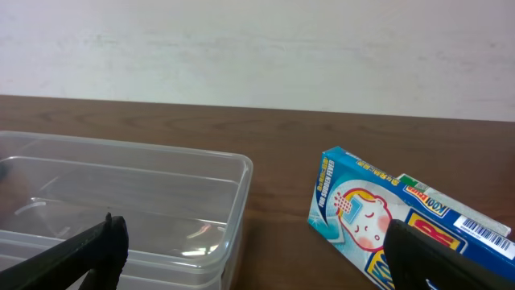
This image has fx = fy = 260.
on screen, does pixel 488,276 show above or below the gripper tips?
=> below
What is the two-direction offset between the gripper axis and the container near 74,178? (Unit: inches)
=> 8.8in to the left, then 3.9in down
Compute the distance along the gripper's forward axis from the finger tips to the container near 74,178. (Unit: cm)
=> ~19.7cm
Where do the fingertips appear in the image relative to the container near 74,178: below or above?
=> below
